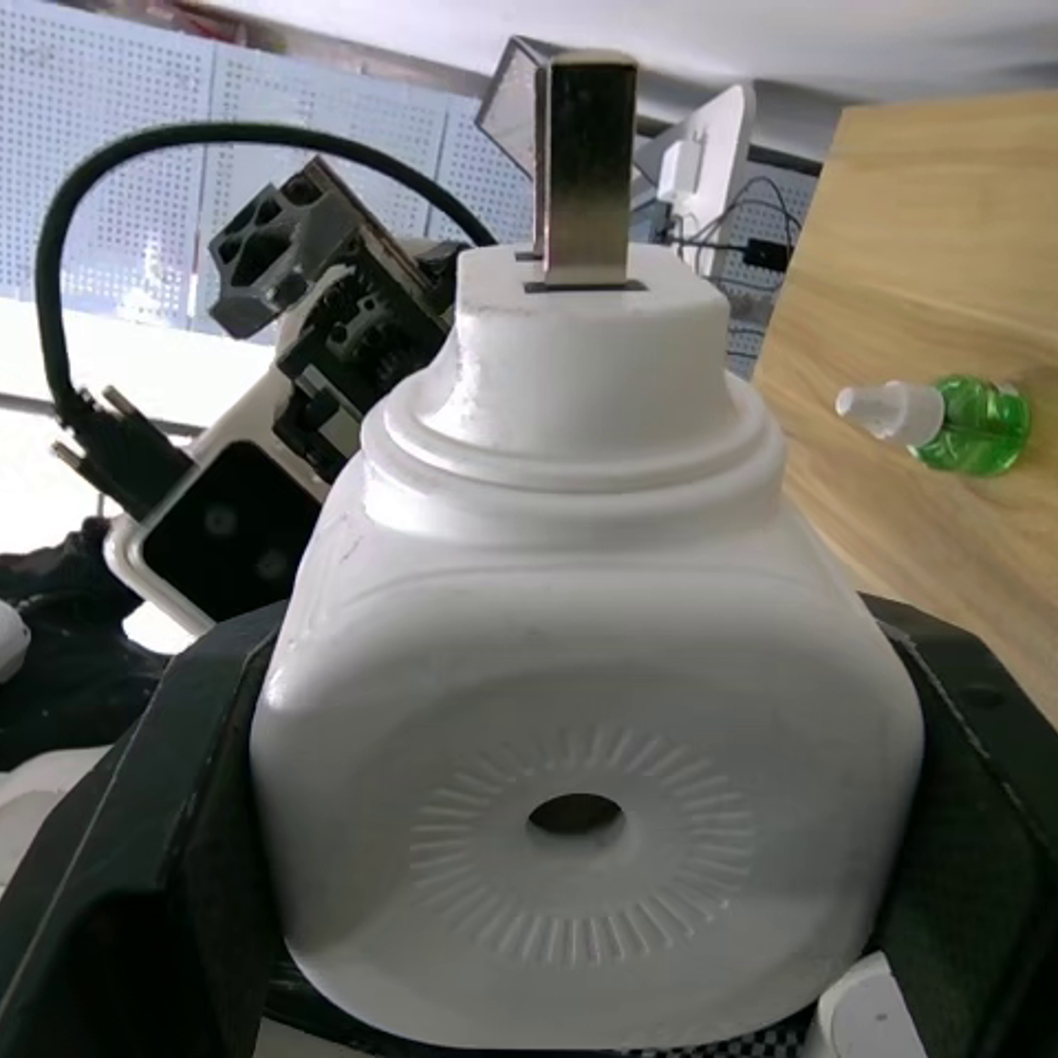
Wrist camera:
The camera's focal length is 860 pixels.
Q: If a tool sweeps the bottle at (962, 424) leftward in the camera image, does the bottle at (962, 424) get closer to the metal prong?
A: Yes.
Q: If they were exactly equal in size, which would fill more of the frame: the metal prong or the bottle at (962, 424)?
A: The metal prong.
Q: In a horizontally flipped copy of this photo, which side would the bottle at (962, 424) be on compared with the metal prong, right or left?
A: Left.
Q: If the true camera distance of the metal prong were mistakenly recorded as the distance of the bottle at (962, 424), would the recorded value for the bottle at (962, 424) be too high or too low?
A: Too low.
